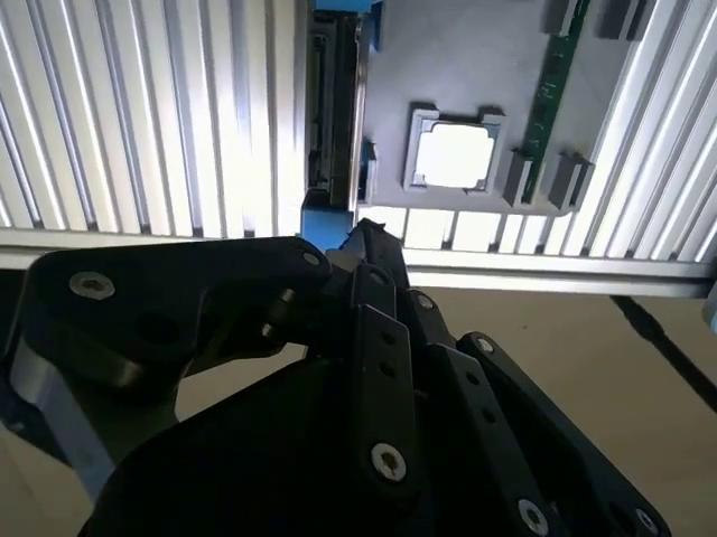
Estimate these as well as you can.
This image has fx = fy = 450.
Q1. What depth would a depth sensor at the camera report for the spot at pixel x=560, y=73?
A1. 0.267 meters.

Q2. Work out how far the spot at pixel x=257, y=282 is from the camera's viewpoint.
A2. 0.097 meters.

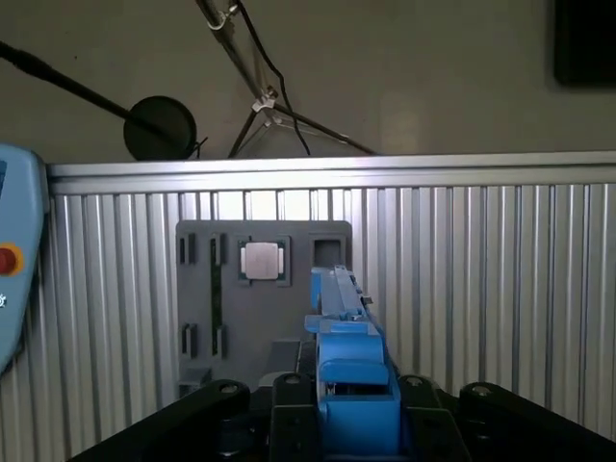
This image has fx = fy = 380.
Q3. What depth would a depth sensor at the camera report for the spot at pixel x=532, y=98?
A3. 1.219 meters.

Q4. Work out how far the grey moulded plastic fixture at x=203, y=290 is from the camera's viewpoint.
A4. 0.444 meters.

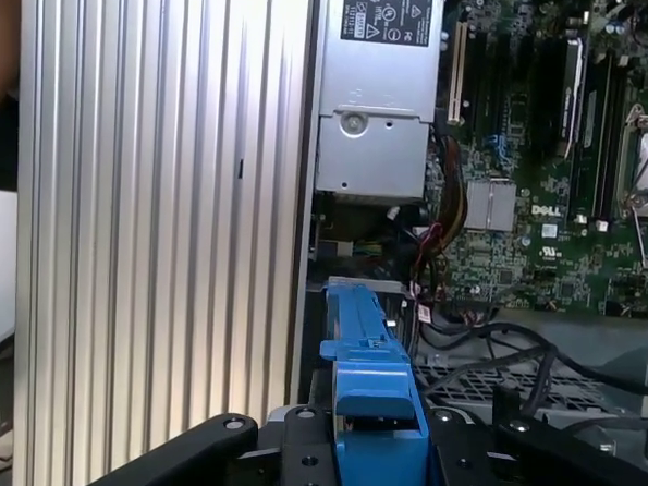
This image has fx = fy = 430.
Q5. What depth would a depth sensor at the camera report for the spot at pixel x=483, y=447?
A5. 0.095 meters.

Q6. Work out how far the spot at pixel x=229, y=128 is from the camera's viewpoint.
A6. 0.437 meters.

